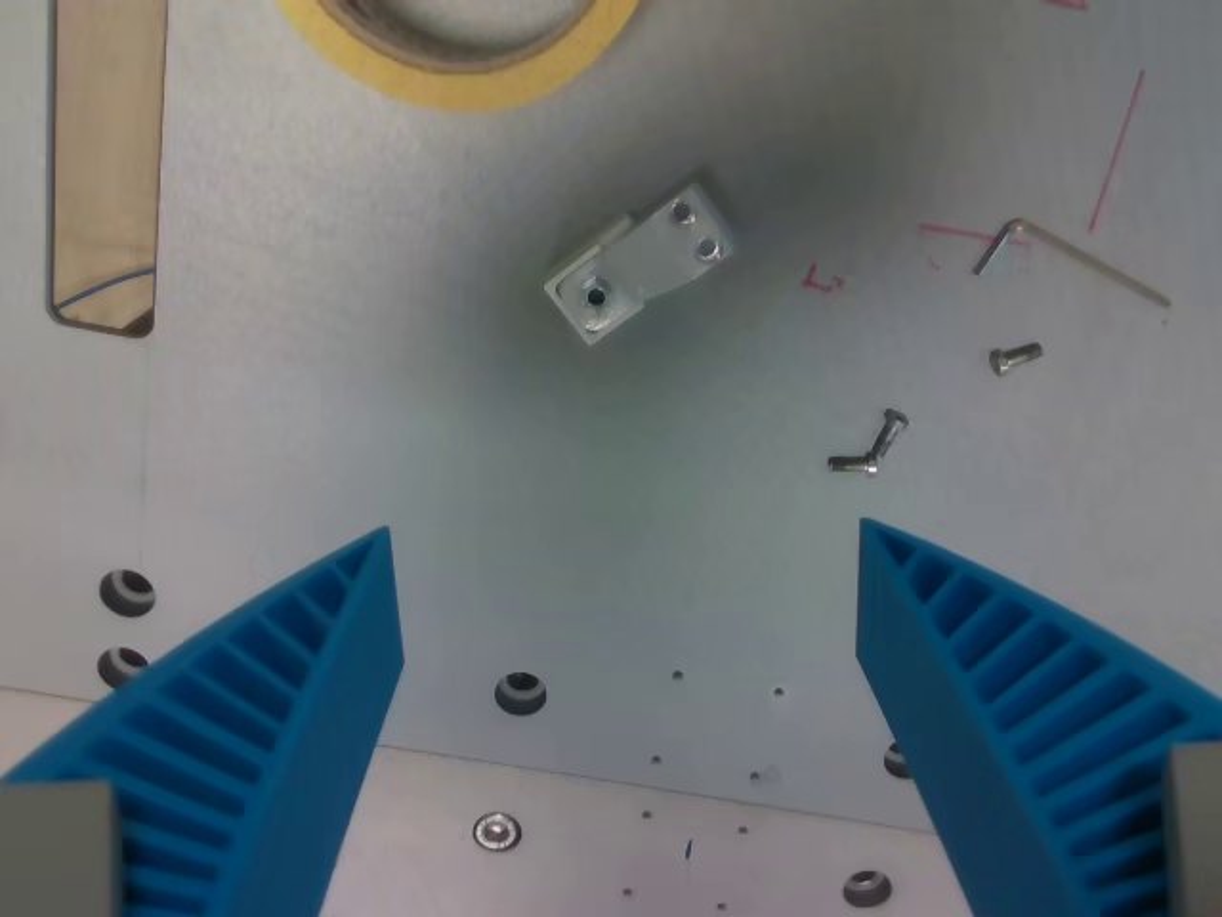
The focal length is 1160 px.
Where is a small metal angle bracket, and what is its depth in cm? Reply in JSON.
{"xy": [640, 262], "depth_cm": 28.5}
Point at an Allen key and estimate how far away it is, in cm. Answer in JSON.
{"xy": [1098, 266], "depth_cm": 30.2}
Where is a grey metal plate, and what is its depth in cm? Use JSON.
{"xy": [478, 440], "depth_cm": 32.0}
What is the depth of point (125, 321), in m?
0.305
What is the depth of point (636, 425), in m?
0.319
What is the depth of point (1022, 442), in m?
0.323
